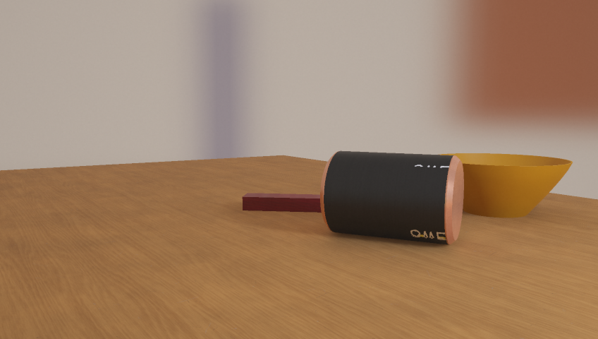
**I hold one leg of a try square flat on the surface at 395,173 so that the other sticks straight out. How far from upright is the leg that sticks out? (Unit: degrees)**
51

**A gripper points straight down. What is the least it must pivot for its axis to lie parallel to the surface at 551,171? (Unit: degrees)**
27

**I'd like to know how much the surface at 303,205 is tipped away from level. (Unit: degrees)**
90

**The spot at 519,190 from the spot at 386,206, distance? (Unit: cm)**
17.6

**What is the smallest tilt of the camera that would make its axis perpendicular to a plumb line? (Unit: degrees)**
7

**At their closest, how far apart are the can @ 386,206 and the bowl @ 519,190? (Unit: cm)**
5.8

